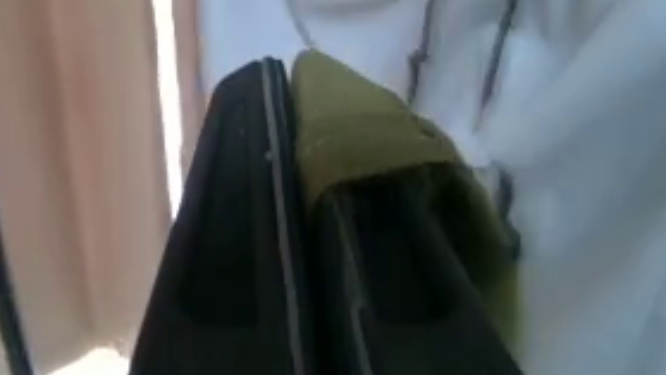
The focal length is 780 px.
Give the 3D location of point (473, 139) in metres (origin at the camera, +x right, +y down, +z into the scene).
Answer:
(0.079, -0.028, 0.458)

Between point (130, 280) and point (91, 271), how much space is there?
0.066 meters

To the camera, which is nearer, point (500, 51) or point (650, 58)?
point (650, 58)

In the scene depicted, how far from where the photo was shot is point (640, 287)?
42.9 centimetres

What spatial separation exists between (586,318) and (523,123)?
0.124 metres

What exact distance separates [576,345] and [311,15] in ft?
0.913

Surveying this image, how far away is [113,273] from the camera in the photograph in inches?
40.16

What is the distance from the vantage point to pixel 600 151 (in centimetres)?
40.4

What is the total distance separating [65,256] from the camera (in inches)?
39.71

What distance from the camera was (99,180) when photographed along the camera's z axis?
3.030 feet

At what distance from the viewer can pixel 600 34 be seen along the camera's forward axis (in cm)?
36.1

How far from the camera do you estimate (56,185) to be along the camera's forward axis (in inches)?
36.72

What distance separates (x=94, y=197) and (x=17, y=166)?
103 millimetres

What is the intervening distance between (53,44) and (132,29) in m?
0.116

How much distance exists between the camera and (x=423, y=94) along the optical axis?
0.495m

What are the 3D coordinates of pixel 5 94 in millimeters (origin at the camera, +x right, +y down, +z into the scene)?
(-364, -104, 824)

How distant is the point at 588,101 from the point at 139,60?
20.52 inches

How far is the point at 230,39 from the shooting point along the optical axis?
1.976 ft

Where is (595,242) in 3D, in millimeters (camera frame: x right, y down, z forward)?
(139, 28, 442)
